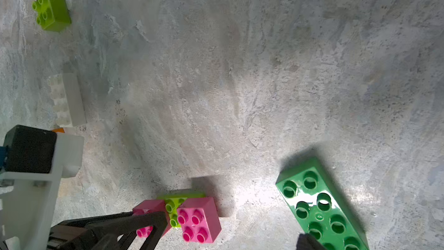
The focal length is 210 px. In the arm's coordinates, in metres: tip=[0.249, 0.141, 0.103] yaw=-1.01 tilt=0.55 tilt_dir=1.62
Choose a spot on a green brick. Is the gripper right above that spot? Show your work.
Green brick: pixel (321, 207)
Where the gripper would land: (261, 165)
Offset right in the picture ≈ 0.047 m
Offset up in the picture ≈ -0.012 m
Picture right, in the arm's axes = (cos(yaw), sin(yaw)) = (cos(-1.01), sin(-1.01)) = (0.532, -0.847)
Picture up, in the arm's axes = (-sin(yaw), cos(yaw)) = (0.847, 0.532)
Move = offset right * picture right + offset up * picture up = 0.047 * (0.532, -0.847) + (-0.012) * (0.847, 0.532) = (0.015, -0.046) m
Target = tip + move = (0.249, 0.141) + (0.015, -0.046) = (0.264, 0.095) m
Distance to move = sqrt(0.015^2 + (-0.046)^2) = 0.048 m
Lined up (within 0.02 m)? 0.048 >= 0.02, so no
